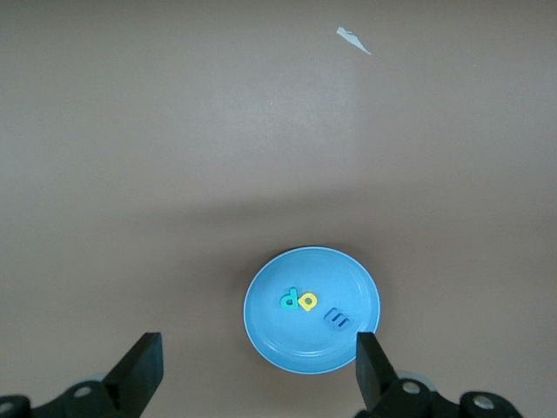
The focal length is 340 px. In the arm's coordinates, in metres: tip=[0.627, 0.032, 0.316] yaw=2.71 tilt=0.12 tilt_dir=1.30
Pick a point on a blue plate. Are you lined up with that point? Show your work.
Blue plate: pixel (287, 341)
Where the gripper would land: (269, 210)
Error right in the picture ≈ 0.023 m
Error up in the picture ≈ -0.200 m
Picture right, in the arm's axes = (cos(yaw), sin(yaw)) = (cos(2.71), sin(2.71)) = (-0.908, 0.418)
Picture up, in the arm's axes = (-sin(yaw), cos(yaw)) = (-0.418, -0.908)
Move = error right · picture right + error up · picture up = 0.023 · (-0.908, 0.418) + (-0.200) · (-0.418, -0.908) = (0.063, 0.191) m
Goal = tip + move = (0.627, 0.032) + (0.063, 0.191) = (0.690, 0.223) m
Distance to move = √(0.063² + 0.191²) = 0.201 m
Lined up (within 0.02 m)? 0.201 ≥ 0.02, so no
